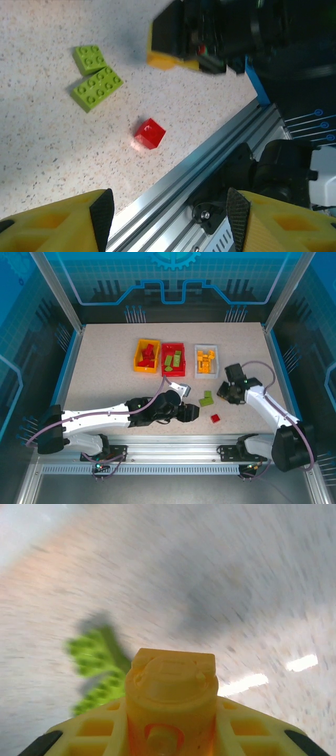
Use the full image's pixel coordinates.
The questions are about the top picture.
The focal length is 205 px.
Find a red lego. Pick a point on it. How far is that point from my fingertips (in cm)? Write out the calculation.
Where the fingertips would meet: pixel (170, 200), depth ≈ 9.3 cm
Red lego: pixel (150, 133), depth ≈ 28.5 cm
Ahead = object depth - fingertip depth = 28.5 - 9.3 = 19.2 cm
Right of the fingertips ≈ -2.6 cm
Down from the fingertips ≈ -2.3 cm
Distance = √(ahead² + right² + down²) = √(19.2² + (-2.6)² + (-2.3)²) = 19.5 cm
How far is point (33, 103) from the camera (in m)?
0.232
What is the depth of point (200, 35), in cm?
17.5
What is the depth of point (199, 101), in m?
0.395
